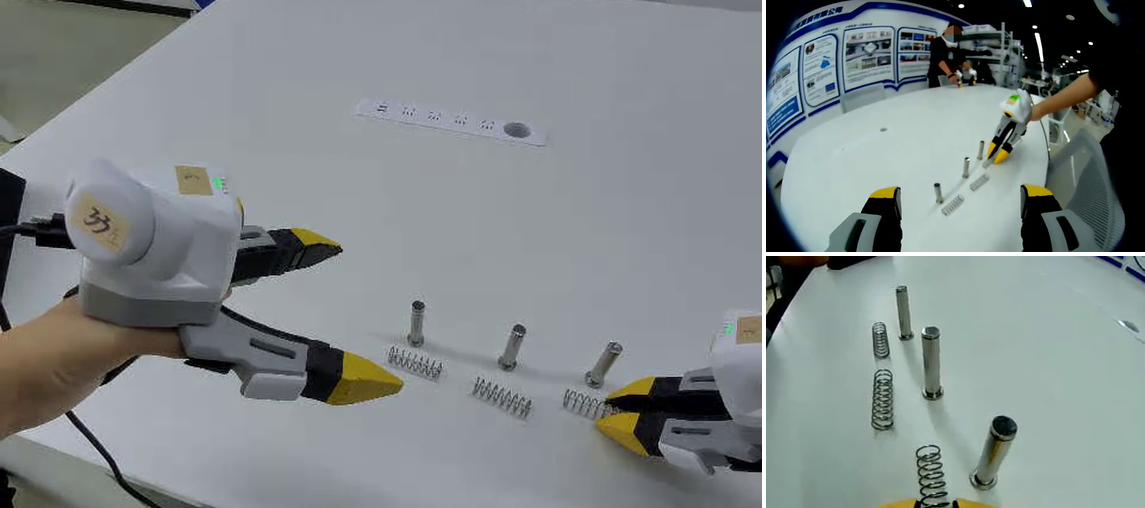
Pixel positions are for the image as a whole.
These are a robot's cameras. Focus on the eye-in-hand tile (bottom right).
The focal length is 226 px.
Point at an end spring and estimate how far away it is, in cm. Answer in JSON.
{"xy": [932, 490], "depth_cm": 12.7}
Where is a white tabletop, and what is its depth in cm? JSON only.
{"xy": [1106, 453], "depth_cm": 13.6}
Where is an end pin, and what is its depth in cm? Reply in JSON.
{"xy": [993, 449], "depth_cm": 9.4}
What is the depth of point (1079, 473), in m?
0.128
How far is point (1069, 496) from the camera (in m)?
0.117
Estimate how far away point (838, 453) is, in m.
0.143
